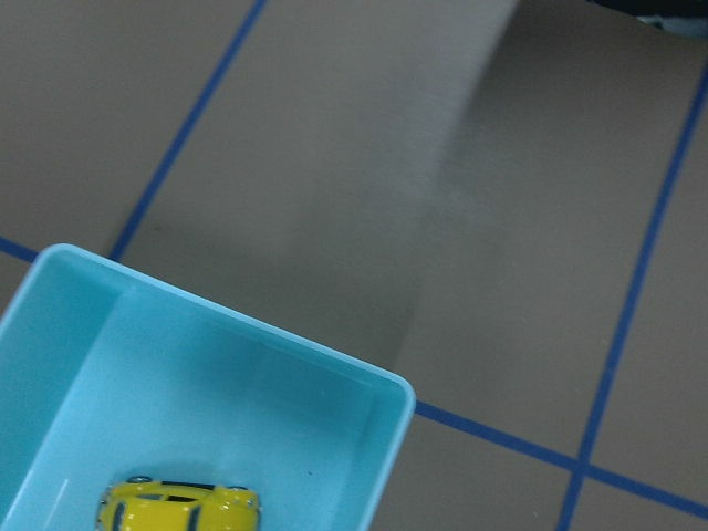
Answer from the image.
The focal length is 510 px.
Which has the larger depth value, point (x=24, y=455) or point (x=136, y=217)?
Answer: point (x=136, y=217)
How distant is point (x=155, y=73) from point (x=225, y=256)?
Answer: around 17.7 cm
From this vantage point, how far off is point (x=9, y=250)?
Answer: around 41.0 cm
